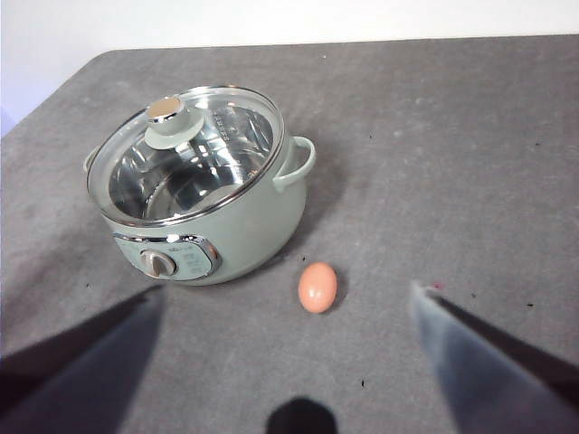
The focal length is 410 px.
- please estimate depth for the egg
(in cm)
- Somewhere near 43.9 cm.
- lateral delta fingertips to the egg
(in cm)
- It's 2.3 cm right.
